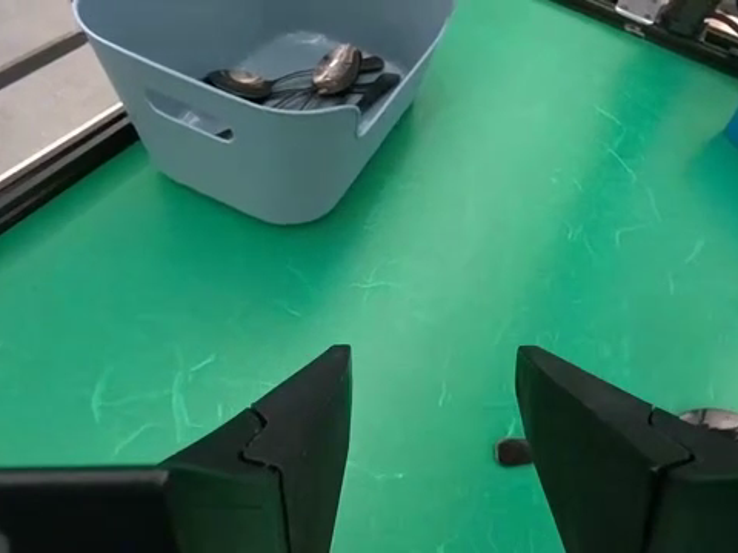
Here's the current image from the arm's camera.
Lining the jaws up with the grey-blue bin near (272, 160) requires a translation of 3.2 inches to the left and 0.9 inches up.
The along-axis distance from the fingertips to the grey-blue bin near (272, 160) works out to 8.1 inches.
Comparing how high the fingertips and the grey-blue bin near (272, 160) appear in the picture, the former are lower.
